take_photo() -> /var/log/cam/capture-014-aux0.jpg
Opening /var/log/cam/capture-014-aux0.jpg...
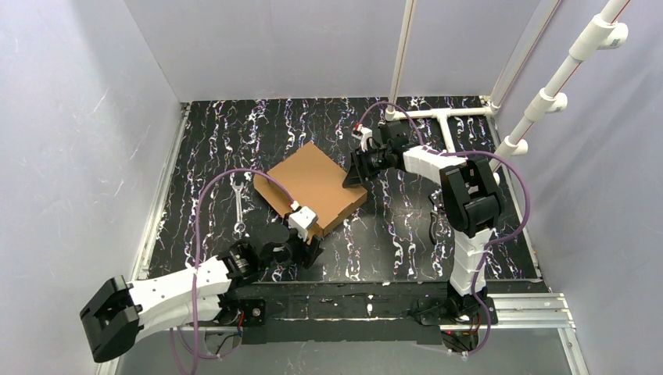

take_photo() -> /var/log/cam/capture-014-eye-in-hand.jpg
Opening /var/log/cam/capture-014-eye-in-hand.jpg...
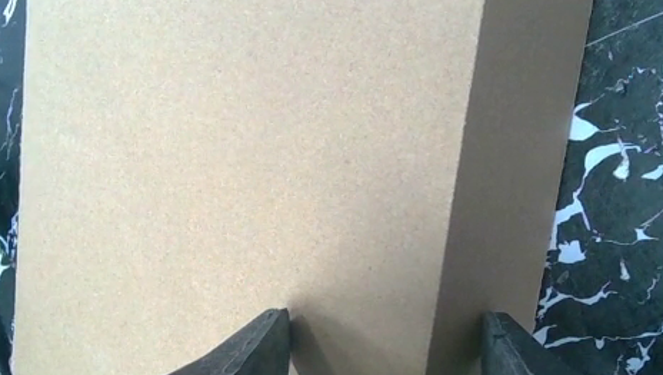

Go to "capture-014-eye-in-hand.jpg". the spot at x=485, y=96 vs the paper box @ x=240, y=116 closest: The spot at x=485, y=96.
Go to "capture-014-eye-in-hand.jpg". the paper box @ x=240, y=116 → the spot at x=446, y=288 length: 2.7 in.
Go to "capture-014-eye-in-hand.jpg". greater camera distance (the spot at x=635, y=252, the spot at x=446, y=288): The spot at x=635, y=252.
